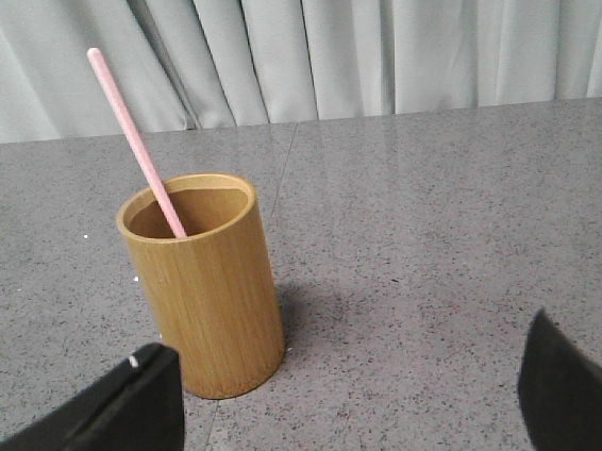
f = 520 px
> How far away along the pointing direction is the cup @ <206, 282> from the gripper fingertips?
173 millimetres
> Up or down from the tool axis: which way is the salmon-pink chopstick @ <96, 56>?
up
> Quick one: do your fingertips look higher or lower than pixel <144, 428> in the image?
higher
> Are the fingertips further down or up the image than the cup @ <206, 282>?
down
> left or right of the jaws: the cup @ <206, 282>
left
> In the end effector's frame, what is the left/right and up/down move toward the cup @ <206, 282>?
79 millimetres to the left, then 61 millimetres down
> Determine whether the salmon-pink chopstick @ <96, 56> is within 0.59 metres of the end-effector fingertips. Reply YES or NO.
YES
